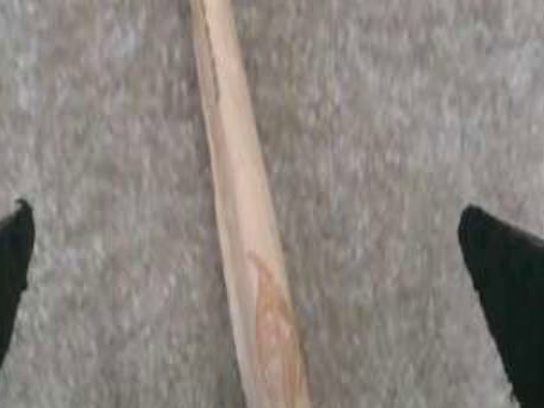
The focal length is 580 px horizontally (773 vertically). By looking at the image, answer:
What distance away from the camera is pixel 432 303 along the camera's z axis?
19.1 centimetres

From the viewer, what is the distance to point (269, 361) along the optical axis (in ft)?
0.525

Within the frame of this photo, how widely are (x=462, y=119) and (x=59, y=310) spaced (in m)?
0.151

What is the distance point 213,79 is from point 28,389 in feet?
0.307

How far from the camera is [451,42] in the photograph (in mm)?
232

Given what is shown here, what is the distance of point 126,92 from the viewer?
0.637ft

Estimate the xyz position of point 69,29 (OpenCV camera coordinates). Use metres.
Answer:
(-0.072, -0.047, 0.199)

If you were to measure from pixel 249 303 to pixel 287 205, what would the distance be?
0.037m

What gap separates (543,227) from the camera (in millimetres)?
210

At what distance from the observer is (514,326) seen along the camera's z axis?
0.116m

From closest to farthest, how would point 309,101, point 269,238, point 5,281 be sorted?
point 5,281 < point 269,238 < point 309,101

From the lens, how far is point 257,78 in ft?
0.684

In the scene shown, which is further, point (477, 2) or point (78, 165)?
point (477, 2)

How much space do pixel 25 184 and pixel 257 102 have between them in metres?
0.082

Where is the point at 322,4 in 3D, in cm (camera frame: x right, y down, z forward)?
(1.8, -5.7, 22.6)

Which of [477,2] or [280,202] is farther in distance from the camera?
[477,2]

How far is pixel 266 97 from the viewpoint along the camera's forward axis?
0.207 meters

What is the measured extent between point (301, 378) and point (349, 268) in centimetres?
4.0

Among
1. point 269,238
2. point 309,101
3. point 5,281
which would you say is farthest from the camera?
point 309,101

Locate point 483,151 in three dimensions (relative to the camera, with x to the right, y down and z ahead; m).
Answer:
(0.075, -0.014, 0.218)

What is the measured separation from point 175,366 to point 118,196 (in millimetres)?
46

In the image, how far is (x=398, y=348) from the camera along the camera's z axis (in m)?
0.183

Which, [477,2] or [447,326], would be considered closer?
[447,326]
